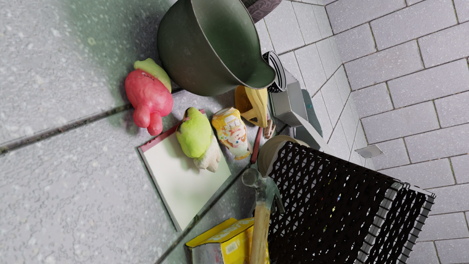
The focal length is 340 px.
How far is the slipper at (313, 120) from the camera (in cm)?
115.5
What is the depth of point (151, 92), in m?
0.498
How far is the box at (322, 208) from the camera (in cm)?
96.8
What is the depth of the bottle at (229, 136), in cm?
70.2
